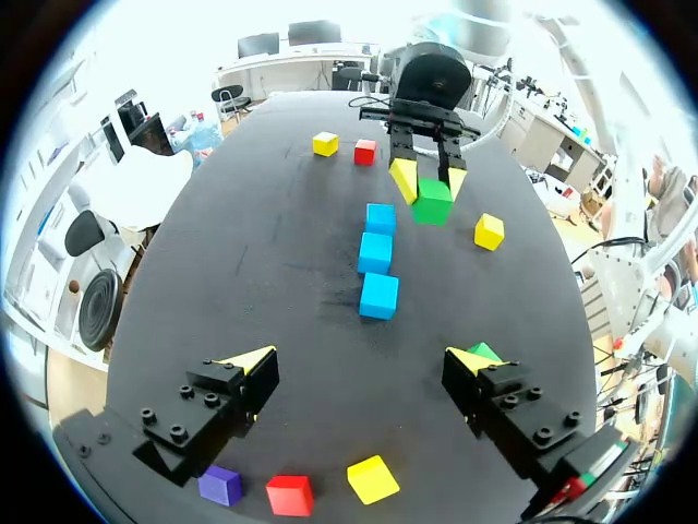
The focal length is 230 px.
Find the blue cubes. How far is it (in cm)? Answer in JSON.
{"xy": [375, 252], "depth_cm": 21.6}
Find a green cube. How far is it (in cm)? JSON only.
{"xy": [433, 206], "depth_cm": 18.6}
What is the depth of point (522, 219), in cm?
30.9
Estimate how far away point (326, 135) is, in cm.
32.9
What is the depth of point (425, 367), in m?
0.191
